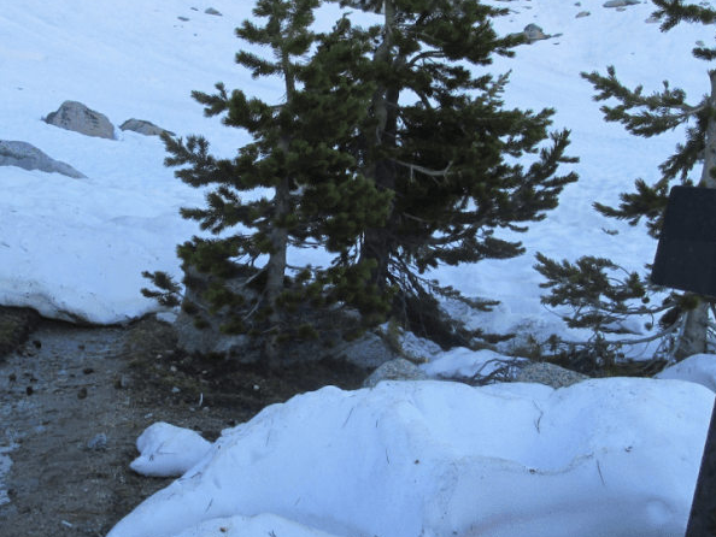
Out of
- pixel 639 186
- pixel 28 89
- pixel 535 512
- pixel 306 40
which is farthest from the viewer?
pixel 28 89

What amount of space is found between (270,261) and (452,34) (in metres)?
3.35

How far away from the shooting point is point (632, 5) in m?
50.6

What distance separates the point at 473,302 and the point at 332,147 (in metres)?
3.88

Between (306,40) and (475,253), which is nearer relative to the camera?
(306,40)

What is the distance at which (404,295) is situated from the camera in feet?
33.2

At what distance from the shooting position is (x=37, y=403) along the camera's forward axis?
6753 millimetres

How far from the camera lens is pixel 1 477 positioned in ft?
17.1

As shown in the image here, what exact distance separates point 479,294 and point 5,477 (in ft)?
29.9

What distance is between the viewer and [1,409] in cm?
649

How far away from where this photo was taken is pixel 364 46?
26.3ft

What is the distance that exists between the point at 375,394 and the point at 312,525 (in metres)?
0.87

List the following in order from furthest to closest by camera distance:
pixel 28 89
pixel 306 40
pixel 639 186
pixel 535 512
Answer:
pixel 28 89, pixel 639 186, pixel 306 40, pixel 535 512

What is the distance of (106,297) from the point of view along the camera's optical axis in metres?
9.71

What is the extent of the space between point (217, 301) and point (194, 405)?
1025 millimetres

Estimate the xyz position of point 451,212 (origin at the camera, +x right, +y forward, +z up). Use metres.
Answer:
(1.11, 9.04, 0.70)

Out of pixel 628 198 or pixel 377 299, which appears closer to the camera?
pixel 377 299

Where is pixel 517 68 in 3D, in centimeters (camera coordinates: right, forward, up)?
(906, 4258, 1158)

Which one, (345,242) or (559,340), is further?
(559,340)

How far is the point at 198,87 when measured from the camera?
1349 inches

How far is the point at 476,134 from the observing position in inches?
344

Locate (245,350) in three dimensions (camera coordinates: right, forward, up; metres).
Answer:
(-1.28, 8.21, -0.92)

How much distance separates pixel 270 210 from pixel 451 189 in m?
2.40
